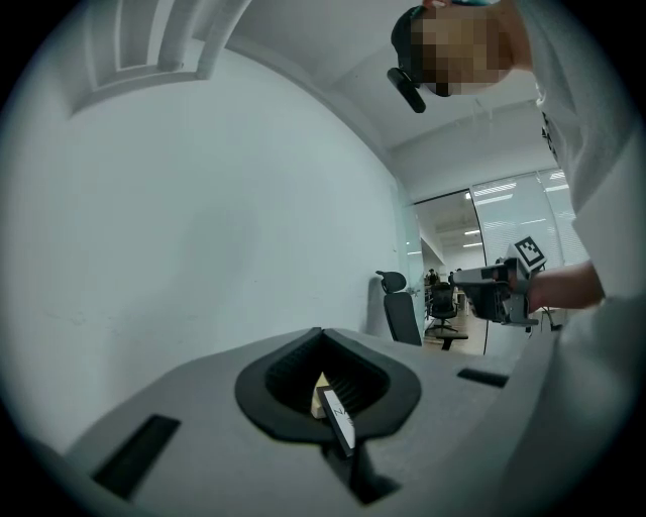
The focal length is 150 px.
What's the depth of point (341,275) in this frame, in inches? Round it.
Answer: 34
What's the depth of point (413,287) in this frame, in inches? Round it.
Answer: 62
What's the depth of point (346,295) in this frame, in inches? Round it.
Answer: 34
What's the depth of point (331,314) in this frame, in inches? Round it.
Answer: 30
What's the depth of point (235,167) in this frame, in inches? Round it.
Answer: 20
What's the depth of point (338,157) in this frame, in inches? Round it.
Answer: 40
